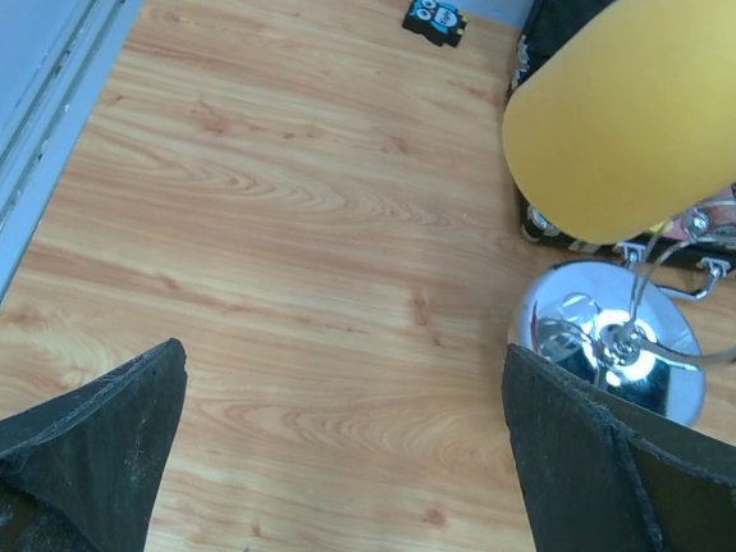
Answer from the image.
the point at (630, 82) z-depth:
0.19 meters
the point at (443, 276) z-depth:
0.51 meters
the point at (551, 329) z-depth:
0.41 meters
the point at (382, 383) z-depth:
0.45 meters
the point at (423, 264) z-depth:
0.51 meters
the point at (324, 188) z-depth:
0.52 meters
